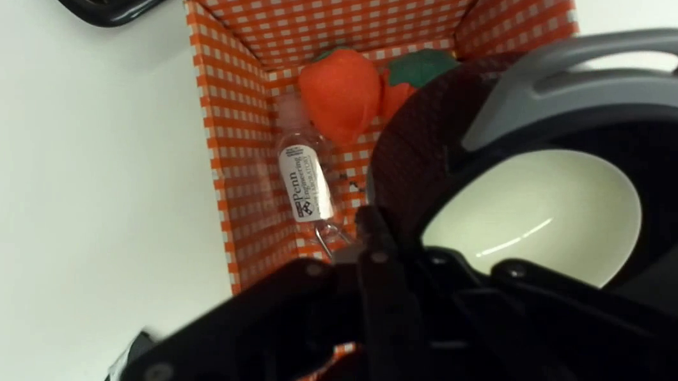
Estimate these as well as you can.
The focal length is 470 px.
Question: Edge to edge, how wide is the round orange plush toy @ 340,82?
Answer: roughly 1.9 inches

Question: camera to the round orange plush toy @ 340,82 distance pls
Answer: roughly 11.0 inches

